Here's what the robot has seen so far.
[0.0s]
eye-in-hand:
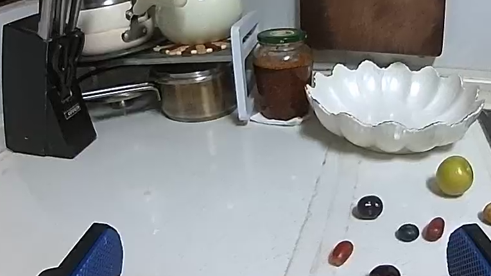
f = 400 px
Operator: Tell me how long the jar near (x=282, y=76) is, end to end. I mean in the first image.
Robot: 15.8 cm
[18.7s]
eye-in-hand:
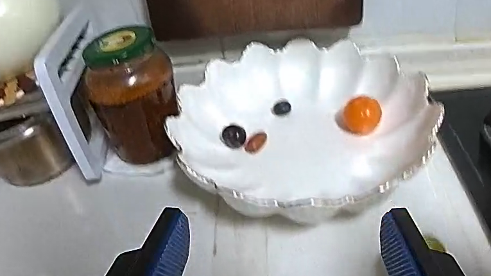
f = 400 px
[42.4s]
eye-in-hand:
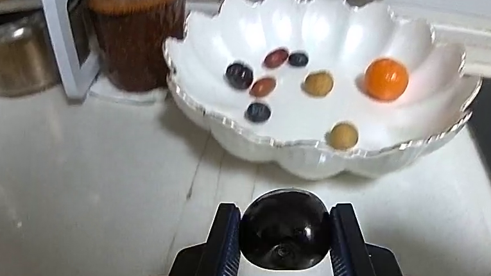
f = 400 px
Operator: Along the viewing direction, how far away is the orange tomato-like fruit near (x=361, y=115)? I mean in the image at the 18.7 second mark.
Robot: 43.8 cm
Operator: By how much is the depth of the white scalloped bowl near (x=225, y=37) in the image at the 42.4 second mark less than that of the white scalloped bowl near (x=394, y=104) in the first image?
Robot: 28.3 cm
